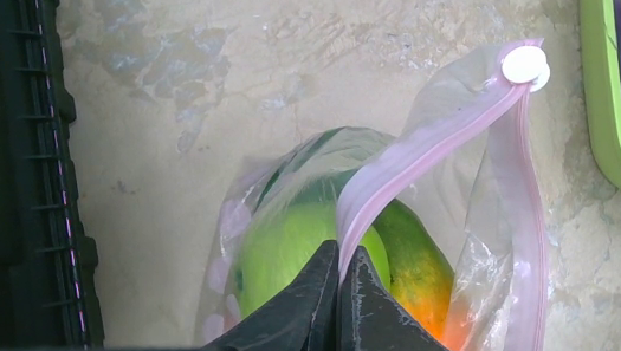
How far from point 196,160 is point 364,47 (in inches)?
6.94

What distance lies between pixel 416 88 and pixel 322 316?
0.384 m

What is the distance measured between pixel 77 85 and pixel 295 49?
183mm

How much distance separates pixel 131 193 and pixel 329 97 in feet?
0.592

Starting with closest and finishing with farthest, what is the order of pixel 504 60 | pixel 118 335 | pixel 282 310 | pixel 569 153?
pixel 282 310 < pixel 504 60 < pixel 118 335 < pixel 569 153

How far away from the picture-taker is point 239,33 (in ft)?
1.500

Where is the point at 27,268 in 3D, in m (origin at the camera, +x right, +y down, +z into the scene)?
(-0.152, 0.050, 0.295)

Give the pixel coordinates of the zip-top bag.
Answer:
(496, 225)

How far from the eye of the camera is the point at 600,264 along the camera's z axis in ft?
1.390

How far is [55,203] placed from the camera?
0.320 metres

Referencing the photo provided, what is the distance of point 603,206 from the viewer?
1.419 ft

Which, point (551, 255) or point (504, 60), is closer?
point (504, 60)

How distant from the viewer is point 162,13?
460 mm

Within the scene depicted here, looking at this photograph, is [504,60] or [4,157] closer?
[504,60]

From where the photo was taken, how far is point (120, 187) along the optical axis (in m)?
0.430

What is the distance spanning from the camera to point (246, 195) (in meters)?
0.426

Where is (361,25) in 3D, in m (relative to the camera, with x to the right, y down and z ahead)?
(0.047, -0.137, 0.461)

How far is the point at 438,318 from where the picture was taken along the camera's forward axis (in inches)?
9.94
